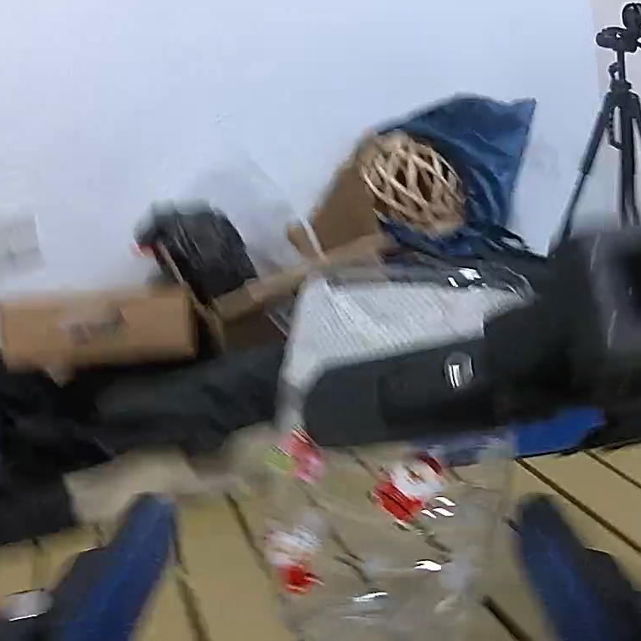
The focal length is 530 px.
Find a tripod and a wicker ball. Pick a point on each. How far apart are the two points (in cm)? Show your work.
Tripod: pixel (622, 114), depth ≈ 88.6 cm
Wicker ball: pixel (414, 187), depth ≈ 85.3 cm
Offset across the image ≈ 50.8 cm
Depth offset = 88.6 - 85.3 = 3.3 cm
Total distance = √(offset across the image² + depth offset²) = √(50.8² + 3.3²) = 50.9 cm
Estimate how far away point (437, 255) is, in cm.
82.9
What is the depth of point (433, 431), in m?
0.090
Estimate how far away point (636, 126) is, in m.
0.887
